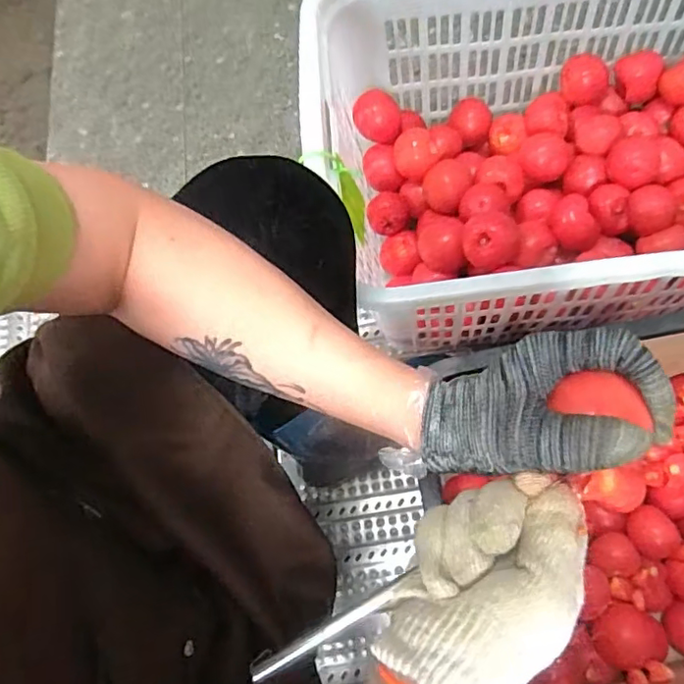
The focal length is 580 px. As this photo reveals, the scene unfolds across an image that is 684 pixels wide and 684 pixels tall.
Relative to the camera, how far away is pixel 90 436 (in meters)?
0.388

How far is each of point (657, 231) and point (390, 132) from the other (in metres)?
0.341

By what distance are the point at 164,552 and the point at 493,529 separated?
234mm

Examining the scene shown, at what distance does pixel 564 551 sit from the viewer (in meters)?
0.251

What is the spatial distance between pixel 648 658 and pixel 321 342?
0.484m

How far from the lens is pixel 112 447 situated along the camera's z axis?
15.34 inches

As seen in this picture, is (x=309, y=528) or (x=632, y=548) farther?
(x=632, y=548)

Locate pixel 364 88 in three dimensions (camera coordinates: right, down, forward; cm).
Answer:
(3.4, -32.8, 76.7)

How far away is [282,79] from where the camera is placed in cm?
94.2

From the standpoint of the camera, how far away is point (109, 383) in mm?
379

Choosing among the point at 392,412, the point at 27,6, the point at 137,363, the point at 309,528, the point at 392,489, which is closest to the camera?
the point at 392,412

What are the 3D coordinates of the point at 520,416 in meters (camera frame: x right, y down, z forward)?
(0.085, 0.035, 0.267)

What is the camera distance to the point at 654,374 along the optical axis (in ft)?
0.854

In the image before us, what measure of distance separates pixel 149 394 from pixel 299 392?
11.1cm

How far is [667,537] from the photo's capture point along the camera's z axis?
21.90 inches

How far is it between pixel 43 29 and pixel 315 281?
125.8 cm

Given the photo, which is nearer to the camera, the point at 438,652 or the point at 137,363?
the point at 438,652

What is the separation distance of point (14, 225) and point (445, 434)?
20.6 cm

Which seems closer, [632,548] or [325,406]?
[325,406]

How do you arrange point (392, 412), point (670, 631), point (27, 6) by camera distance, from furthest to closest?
1. point (27, 6)
2. point (670, 631)
3. point (392, 412)

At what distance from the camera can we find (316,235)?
1.202 ft

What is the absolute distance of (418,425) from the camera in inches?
11.96

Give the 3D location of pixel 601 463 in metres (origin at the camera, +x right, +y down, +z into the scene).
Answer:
(0.115, 0.054, 0.244)
